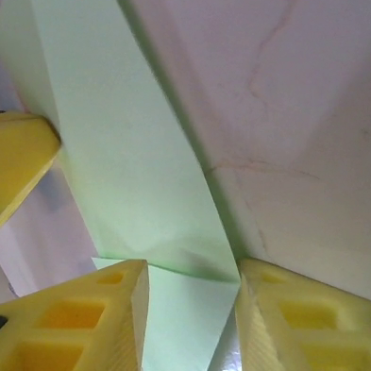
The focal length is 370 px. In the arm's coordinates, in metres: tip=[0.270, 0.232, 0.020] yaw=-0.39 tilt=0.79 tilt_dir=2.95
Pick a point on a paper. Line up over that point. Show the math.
Paper: pixel (114, 135)
Spot straight below the gripper: (214, 258)
Error right in the picture ≈ -0.042 m
Error up in the picture ≈ 0.018 m
Picture right, in the arm's axes = (cos(yaw), sin(yaw)) = (cos(-0.39), sin(-0.39)) = (0.925, -0.380)
Picture up, in the arm's axes = (-sin(yaw), cos(yaw)) = (0.380, 0.925)
Move = error right * picture right + error up * picture up = -0.042 * (0.925, -0.380) + 0.018 * (0.380, 0.925) = (-0.032, 0.033) m
Target = tip + move = (0.270, 0.232) + (-0.032, 0.033) = (0.238, 0.265) m
Length of the move = sqrt((-0.032)^2 + 0.033^2) = 0.046 m
Lined up already (within 0.02 m)? 0.046 >= 0.02, so no
